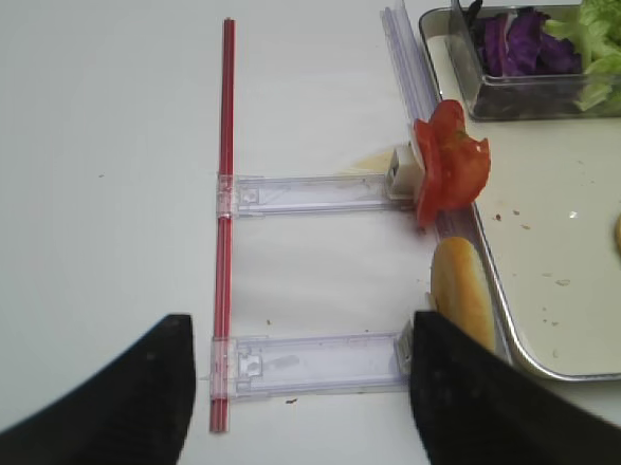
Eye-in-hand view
Based on this wrist cam shot, is the tomato slice seen at x=432, y=185 left of where the TCP is now? (Y/N)
N

Distance from the jaw tips to the tomato slice seen at x=432, y=185 along the approach axis in centimeters?
Around 23.3 cm

